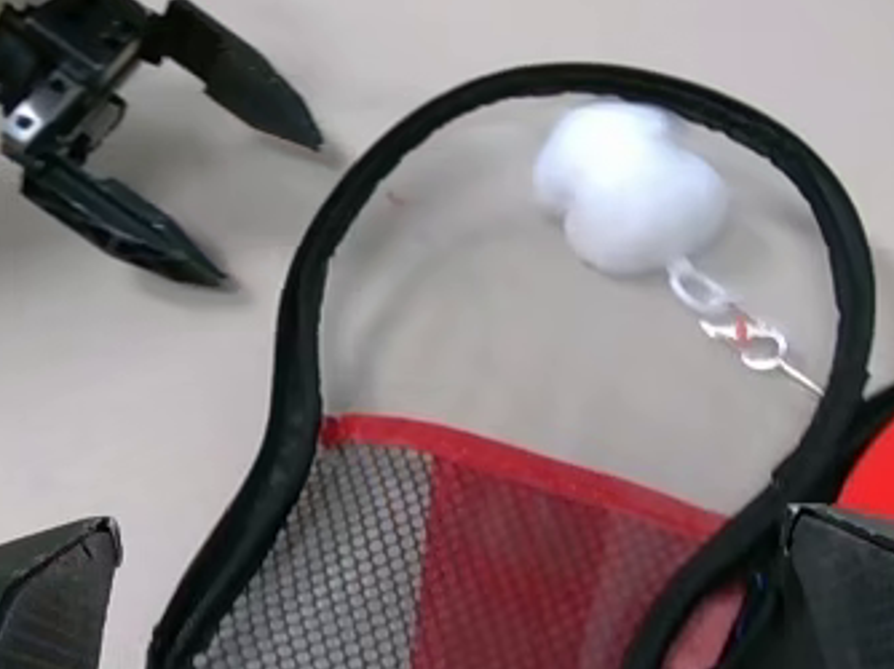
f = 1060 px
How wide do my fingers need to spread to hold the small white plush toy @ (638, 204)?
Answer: Measured across, the small white plush toy @ (638, 204) comes to 6.4 centimeters.
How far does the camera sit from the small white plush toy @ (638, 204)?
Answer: The scene depth at the small white plush toy @ (638, 204) is 35.0 centimeters.
